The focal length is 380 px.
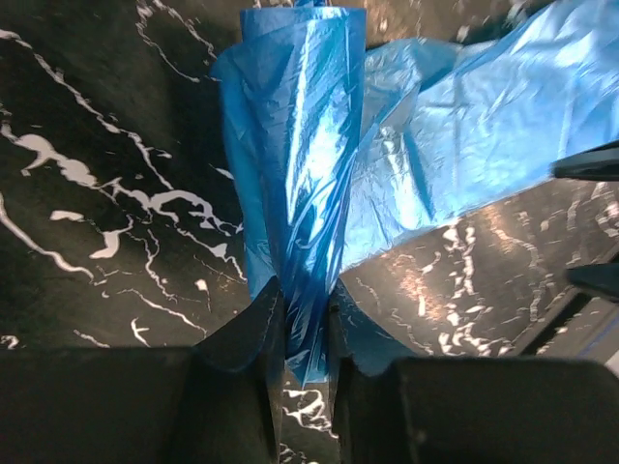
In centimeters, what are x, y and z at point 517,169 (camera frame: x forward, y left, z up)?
(25.0, -13.8, 4.4)

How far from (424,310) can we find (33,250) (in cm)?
23.4

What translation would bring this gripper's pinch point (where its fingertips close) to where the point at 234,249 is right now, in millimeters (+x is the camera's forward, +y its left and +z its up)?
(45, 37, 12)

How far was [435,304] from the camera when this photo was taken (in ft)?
0.896

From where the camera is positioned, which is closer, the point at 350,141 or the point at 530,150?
the point at 350,141

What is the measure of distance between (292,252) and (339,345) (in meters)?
0.037

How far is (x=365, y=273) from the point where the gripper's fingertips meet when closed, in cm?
9.3

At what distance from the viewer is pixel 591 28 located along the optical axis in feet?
0.742

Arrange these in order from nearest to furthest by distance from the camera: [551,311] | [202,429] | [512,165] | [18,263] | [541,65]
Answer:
[202,429], [18,263], [541,65], [512,165], [551,311]

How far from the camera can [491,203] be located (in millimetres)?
255

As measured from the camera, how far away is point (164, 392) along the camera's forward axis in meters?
0.037

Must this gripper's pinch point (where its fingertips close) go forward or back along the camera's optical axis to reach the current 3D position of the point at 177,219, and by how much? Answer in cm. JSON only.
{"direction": "forward", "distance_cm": 2.8}

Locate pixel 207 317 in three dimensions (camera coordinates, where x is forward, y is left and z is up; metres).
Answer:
(0.203, 0.056, -0.044)

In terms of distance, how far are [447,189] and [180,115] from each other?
159 mm

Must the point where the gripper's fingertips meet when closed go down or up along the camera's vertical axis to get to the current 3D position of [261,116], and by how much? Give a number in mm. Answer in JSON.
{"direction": "up", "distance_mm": 53}

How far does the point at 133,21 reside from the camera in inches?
5.56

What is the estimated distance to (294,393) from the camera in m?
0.252

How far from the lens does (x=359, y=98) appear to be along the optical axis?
10.7cm

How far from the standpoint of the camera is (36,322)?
170 mm

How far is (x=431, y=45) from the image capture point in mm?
189

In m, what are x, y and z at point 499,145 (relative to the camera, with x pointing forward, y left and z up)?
(0.237, -0.119, 0.057)

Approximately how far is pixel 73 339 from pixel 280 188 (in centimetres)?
14.2

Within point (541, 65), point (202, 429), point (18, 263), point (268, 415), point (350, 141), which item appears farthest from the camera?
point (541, 65)

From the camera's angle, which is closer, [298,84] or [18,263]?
[298,84]

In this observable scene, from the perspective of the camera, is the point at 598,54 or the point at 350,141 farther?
the point at 598,54

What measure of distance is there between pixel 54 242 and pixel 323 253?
122 mm
